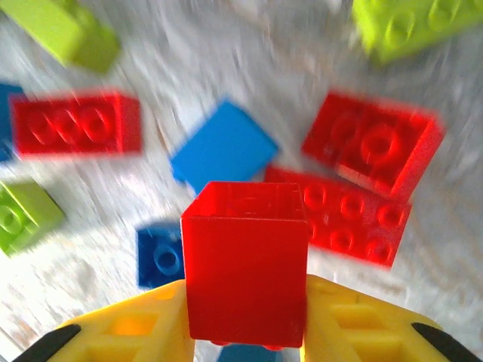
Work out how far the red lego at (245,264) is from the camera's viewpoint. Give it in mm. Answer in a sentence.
That's 76 millimeters.

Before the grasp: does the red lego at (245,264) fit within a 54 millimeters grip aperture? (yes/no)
yes

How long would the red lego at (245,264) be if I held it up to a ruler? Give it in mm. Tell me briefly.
Around 47 millimeters long.

